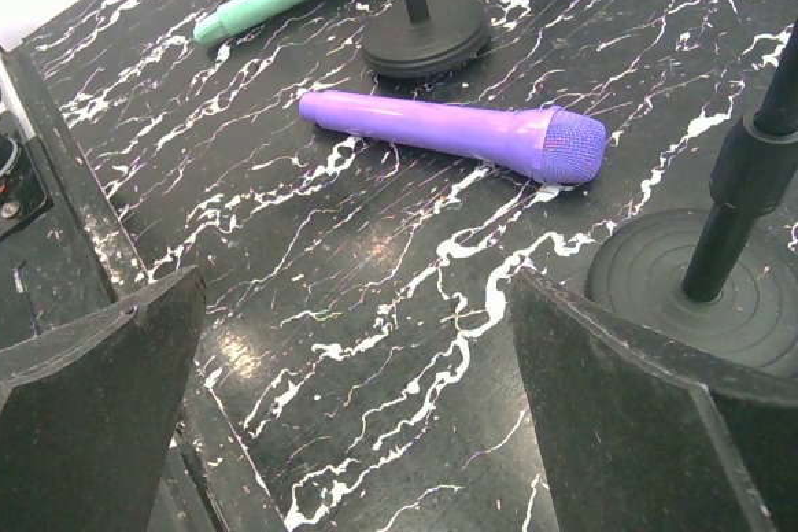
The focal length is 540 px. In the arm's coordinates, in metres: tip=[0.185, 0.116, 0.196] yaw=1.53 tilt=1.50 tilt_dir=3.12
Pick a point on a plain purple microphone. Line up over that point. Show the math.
Plain purple microphone: at (553, 144)
Spot straight below the gripper: (458, 435)
Error right in the image ≈ 0.080 m
Error up in the image ≈ 0.150 m
Image right, in the arm's axes = (cos(yaw), sin(yaw)) = (cos(1.53), sin(1.53)) = (0.041, 0.999)
Image up, in the arm's axes = (-sin(yaw), cos(yaw)) = (-0.999, 0.041)
Move = error right * image right + error up * image up = 0.080 * (0.041, 0.999) + 0.150 * (-0.999, 0.041) = (-0.147, 0.086) m
New position = tip + move = (0.185, 0.116) + (-0.147, 0.086) = (0.038, 0.202) m
Distance to move = sqrt((-0.147)^2 + 0.086^2) = 0.170 m
Lined up already (within 0.02 m)? 0.170 >= 0.02, so no
